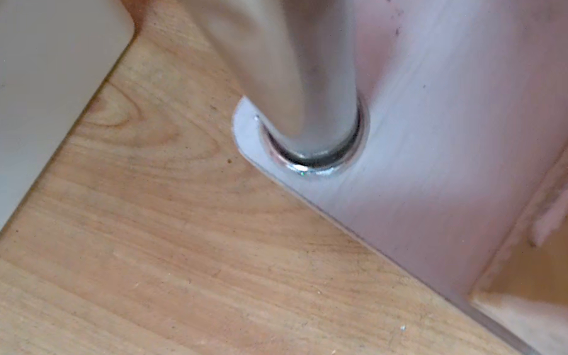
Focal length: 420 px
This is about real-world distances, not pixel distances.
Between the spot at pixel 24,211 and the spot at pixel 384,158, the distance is 6.3 inches.
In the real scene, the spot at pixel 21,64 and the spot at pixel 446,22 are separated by 5.4 inches, point to point.
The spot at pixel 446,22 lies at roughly 4.9 inches from the camera.
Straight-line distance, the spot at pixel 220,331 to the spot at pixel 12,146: 3.9 inches.
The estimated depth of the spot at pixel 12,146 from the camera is 7.1 inches.
